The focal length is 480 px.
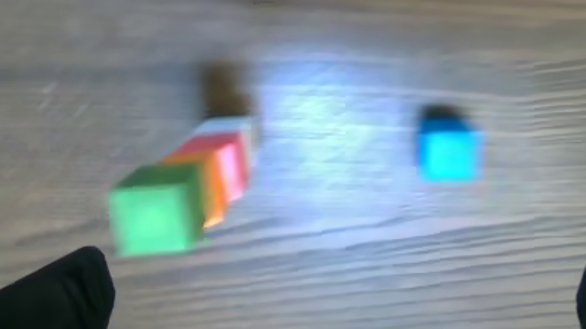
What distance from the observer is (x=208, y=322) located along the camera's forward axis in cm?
32.0

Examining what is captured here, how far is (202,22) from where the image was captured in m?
0.26

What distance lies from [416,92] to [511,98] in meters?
0.05

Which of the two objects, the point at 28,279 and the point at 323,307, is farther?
the point at 323,307

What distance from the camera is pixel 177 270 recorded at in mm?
309

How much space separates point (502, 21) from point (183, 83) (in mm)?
173

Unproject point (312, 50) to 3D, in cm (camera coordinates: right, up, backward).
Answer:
(1.1, 6.0, -25.3)

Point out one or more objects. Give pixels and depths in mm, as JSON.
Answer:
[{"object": "green cube", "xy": [154, 214], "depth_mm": 176}, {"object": "orange cube", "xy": [211, 182], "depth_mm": 201}, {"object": "pink cube", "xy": [232, 145], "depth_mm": 229}]

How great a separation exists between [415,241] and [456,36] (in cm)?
12.1

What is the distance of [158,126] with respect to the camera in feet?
0.91

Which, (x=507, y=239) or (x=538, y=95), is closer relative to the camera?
(x=538, y=95)

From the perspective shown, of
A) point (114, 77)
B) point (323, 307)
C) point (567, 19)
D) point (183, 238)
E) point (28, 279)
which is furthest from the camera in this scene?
point (323, 307)

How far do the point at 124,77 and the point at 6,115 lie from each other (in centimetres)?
7.4

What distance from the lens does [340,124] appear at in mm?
265

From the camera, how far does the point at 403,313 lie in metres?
0.30

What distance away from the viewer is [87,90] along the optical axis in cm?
27.7

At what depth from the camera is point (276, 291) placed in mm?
306

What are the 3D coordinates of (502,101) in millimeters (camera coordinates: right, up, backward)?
(113, 34, -249)
